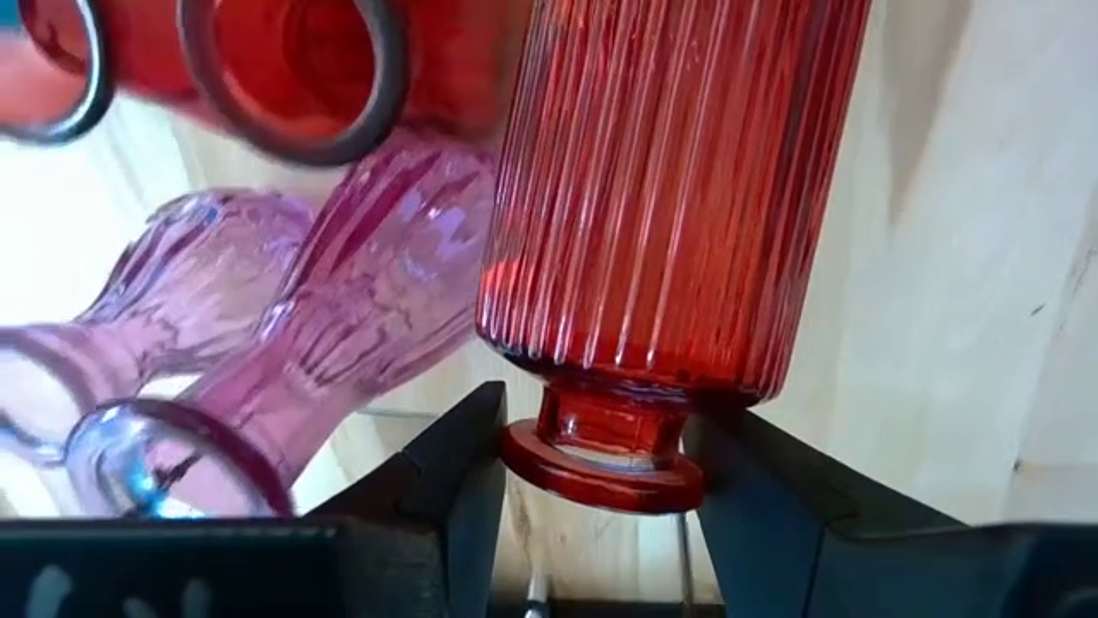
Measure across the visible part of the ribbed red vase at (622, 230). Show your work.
Physical size ≈ 4.9 cm
Opposite edges: (494, 204), (810, 270)
Apparent size = √((810 − 494)² + (270 − 204)²) = 323 px
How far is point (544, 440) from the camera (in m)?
0.086
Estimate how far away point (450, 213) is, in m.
0.154
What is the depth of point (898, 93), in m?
0.211
